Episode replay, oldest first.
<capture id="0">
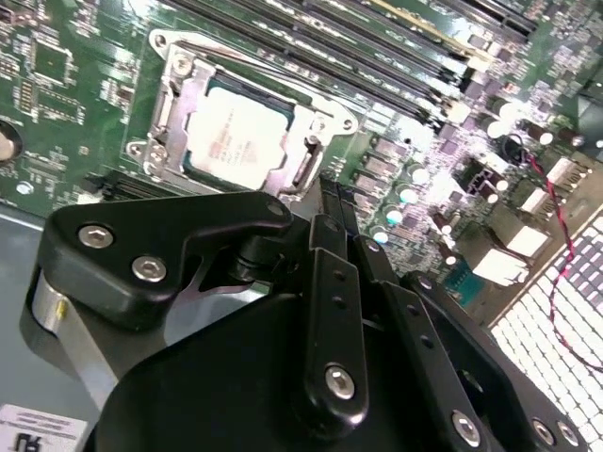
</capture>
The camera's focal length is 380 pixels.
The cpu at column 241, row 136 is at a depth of 18.1 centimeters.
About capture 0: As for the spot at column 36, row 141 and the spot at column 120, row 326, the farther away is the spot at column 36, row 141.
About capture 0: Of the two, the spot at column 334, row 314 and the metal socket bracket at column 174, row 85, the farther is the metal socket bracket at column 174, row 85.
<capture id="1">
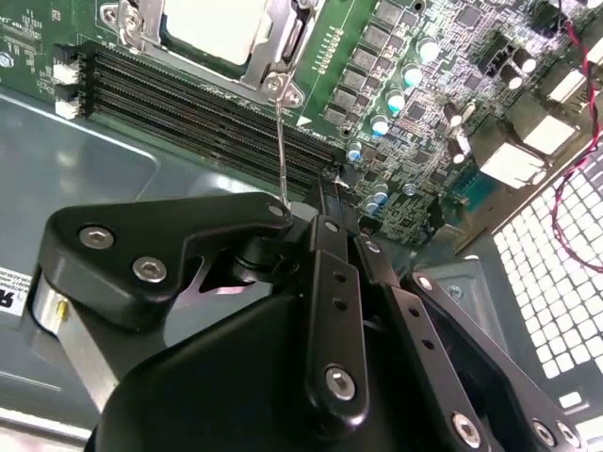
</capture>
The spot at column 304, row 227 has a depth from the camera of 11.9 centimeters.
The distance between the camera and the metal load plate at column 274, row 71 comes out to 17.8 centimeters.
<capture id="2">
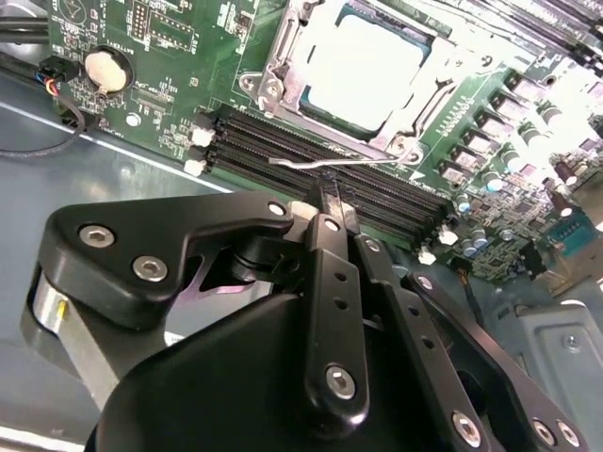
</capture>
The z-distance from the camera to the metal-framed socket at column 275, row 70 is 17.3 centimeters.
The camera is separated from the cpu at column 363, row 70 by 16.5 centimeters.
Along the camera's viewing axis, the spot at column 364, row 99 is 17.5 centimeters out.
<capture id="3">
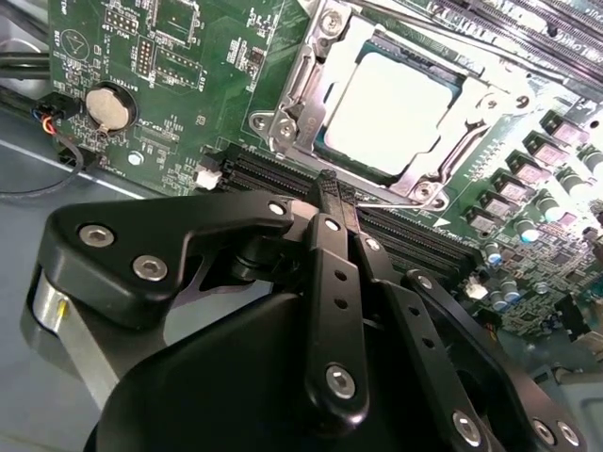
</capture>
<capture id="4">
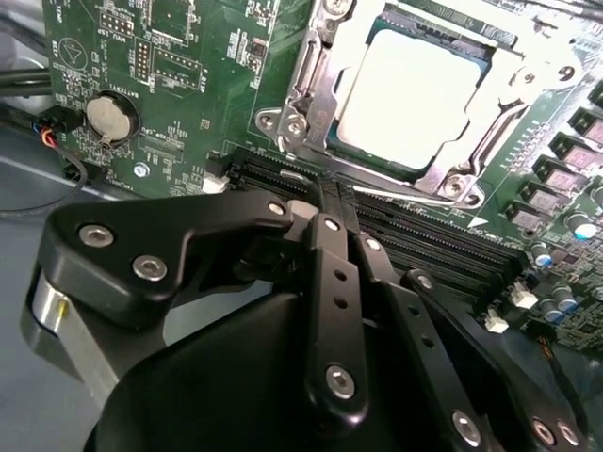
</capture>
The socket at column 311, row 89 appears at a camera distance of 14.0 centimeters.
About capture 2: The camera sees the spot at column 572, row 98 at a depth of 17.2 centimeters.
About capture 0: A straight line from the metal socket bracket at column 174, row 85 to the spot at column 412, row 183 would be 12.8 centimeters long.
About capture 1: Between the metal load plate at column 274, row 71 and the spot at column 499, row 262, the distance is 14.1 centimeters.
